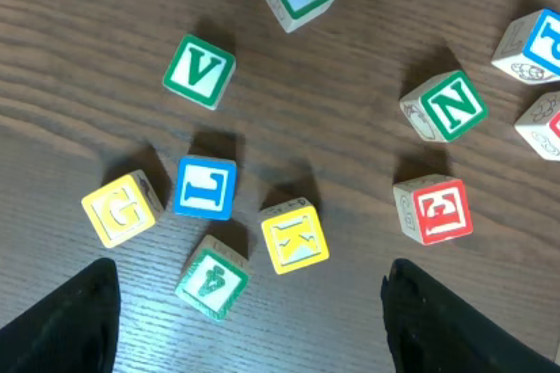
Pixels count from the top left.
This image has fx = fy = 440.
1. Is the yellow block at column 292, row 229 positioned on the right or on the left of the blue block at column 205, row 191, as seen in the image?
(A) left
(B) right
B
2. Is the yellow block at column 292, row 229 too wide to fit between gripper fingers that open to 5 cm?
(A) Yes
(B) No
B
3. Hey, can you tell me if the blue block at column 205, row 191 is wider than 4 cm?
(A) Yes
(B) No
B
